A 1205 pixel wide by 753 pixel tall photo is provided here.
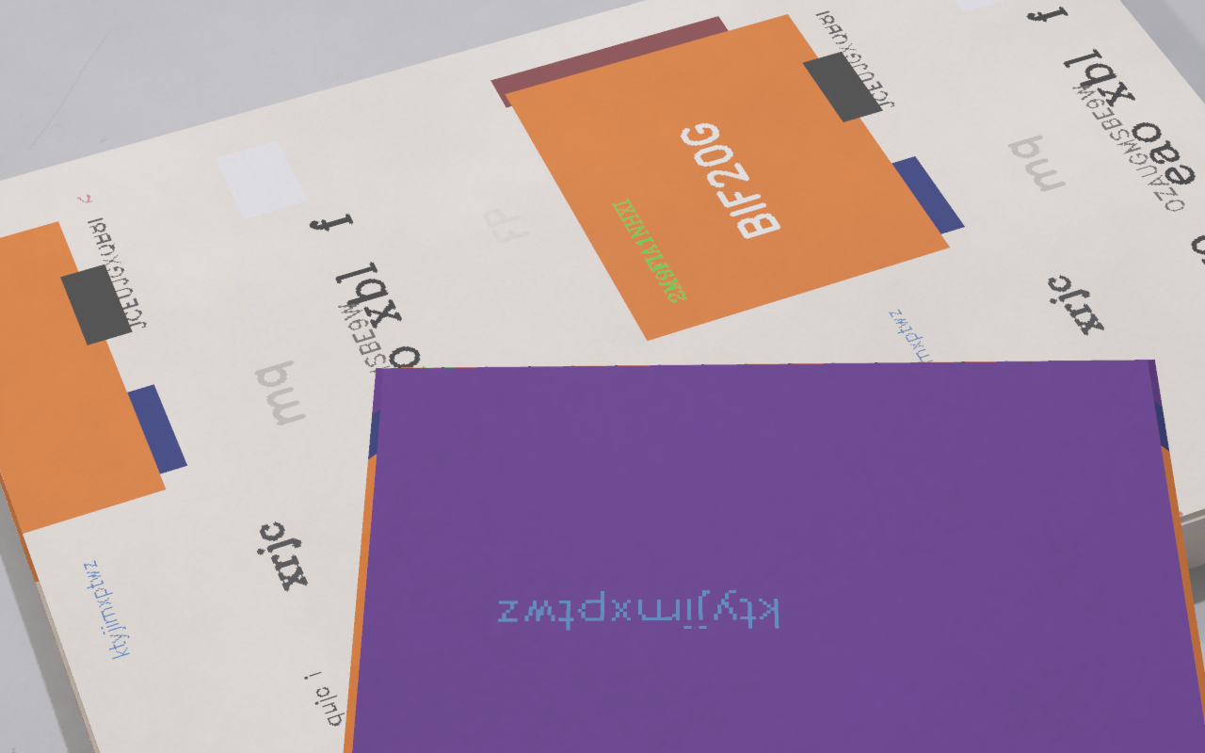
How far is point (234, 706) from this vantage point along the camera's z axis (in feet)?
1.514

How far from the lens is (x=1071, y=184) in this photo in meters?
0.536

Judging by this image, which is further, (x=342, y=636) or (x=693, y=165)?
(x=693, y=165)

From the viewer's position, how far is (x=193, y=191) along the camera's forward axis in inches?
21.29

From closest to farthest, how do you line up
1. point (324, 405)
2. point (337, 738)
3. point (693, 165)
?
1. point (337, 738)
2. point (324, 405)
3. point (693, 165)

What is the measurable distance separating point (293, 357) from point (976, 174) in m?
0.127

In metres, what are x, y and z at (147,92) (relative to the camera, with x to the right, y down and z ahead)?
(-0.088, -0.055, 0.580)

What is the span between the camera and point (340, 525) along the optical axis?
0.486 m

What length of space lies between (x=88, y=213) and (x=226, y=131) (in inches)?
1.23

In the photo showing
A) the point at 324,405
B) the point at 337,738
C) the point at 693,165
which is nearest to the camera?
the point at 337,738

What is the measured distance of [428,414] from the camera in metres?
0.252

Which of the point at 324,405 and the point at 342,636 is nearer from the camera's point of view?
the point at 342,636

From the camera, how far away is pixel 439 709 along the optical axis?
0.231 meters

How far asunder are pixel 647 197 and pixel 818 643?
0.307 m

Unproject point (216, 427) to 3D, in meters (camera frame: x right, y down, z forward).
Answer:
(-0.064, 0.009, 0.501)

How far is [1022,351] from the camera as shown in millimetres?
508

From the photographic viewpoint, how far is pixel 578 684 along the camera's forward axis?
23.2 centimetres

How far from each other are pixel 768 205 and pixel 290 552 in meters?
0.112

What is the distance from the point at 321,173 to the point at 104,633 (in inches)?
4.28

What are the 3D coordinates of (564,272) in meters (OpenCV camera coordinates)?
(-0.007, -0.018, 0.524)

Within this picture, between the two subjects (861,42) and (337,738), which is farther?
(861,42)

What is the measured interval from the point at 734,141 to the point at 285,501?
0.113 m

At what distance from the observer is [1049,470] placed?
246 millimetres
